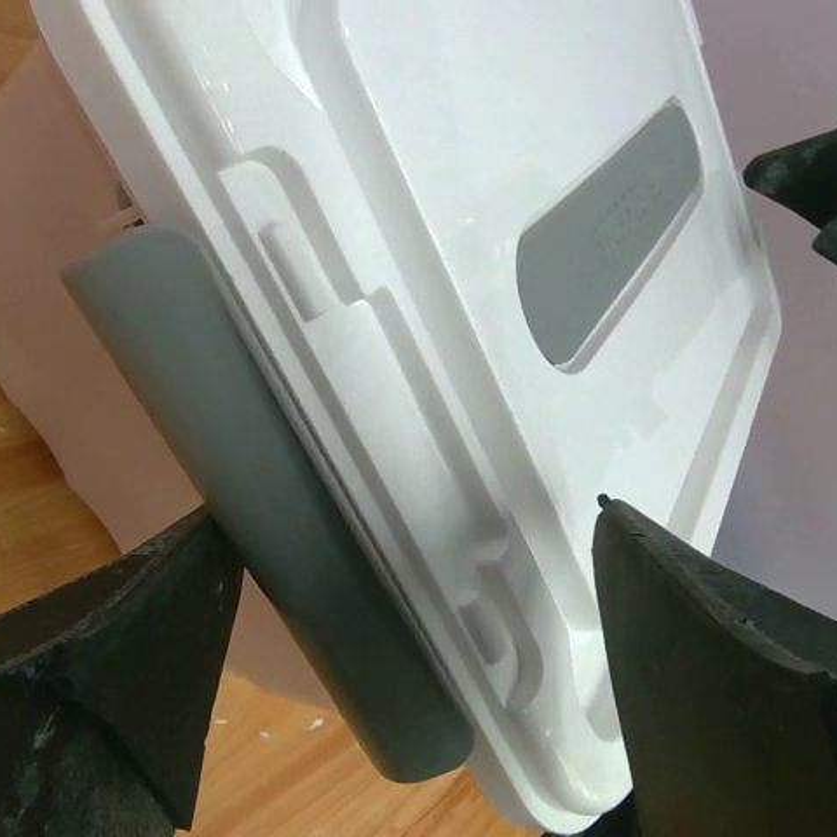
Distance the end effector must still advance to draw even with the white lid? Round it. 4 cm
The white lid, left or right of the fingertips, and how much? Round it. left: 1 cm
